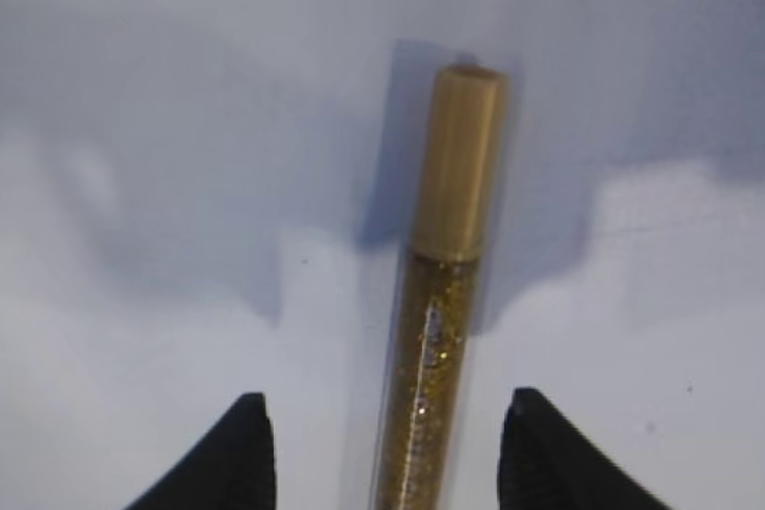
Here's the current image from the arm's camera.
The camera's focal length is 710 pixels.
| the gold glue stick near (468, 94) left or right of hand | right |
